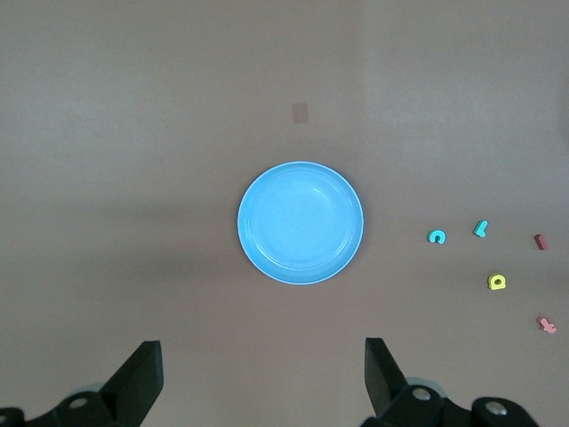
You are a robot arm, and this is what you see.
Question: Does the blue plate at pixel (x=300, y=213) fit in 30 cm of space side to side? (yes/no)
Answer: Yes

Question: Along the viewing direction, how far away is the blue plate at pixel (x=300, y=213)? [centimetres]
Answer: 55.7 cm

